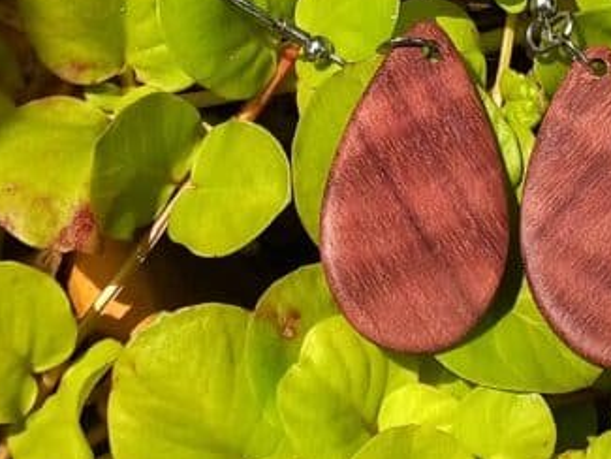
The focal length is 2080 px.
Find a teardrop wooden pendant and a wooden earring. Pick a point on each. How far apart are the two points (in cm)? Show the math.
Teardrop wooden pendant: pixel (418, 202), depth ~ 21.6 cm
Wooden earring: pixel (606, 194), depth ~ 21.8 cm
Difference across the image ~ 2.0 cm
Depth difference = 21.8 - 21.6 = 0.2 cm
Total distance = sqrt(difference across the image**2 + depth difference**2) = sqrt(2.0**2 + 0.2**2) = 2.0 cm
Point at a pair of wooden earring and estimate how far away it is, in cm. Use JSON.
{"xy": [463, 200], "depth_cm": 21.8}
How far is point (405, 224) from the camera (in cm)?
21.5
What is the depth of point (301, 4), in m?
0.23
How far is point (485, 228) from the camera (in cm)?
21.6
